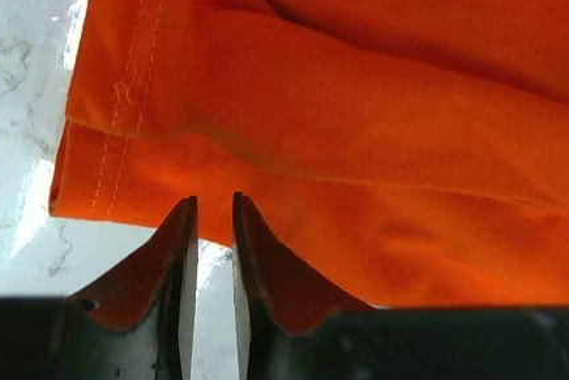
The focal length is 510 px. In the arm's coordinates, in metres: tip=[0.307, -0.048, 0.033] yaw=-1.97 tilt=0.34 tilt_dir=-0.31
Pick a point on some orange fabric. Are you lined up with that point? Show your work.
Orange fabric: at (358, 29)
Going straight down, the gripper lands at: (215, 177)
Offset right in the image ≈ 0.037 m
Offset up in the image ≈ 0.050 m
Image right, in the arm's axes = (cos(yaw), sin(yaw)) = (cos(-1.97), sin(-1.97)) = (-0.389, -0.921)
Image up, in the arm's axes = (-sin(yaw), cos(yaw)) = (0.921, -0.389)
Move = offset right * image right + offset up * image up = 0.037 * (-0.389, -0.921) + 0.050 * (0.921, -0.389) = (0.032, -0.054) m
Target = tip + move = (0.307, -0.048) + (0.032, -0.054) = (0.339, -0.102) m
Distance to move = sqrt(0.032^2 + (-0.054)^2) = 0.063 m
Lined up (within 0.02 m)? 0.063 >= 0.02, so no
